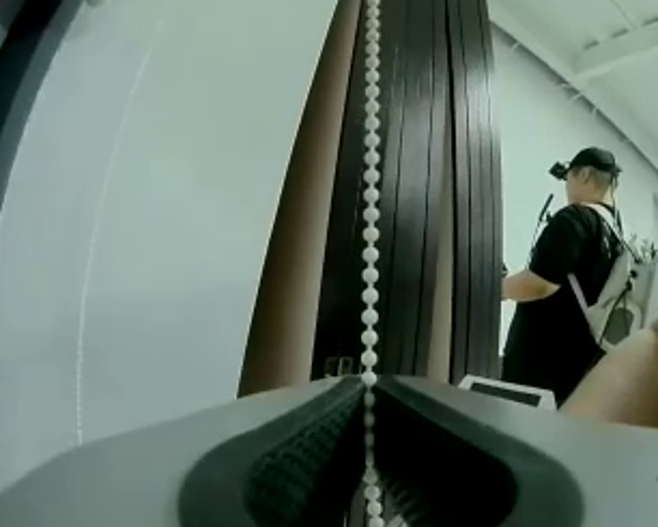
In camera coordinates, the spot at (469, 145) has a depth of 57.4 cm.
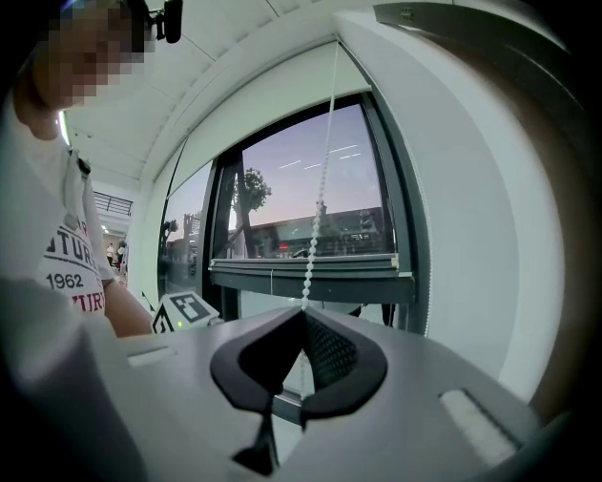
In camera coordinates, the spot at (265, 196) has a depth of 60.8 cm.
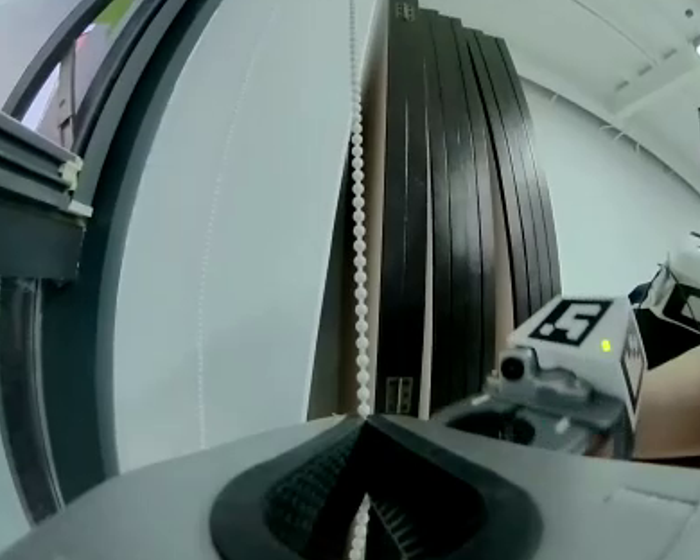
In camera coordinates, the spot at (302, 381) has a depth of 28.8 cm.
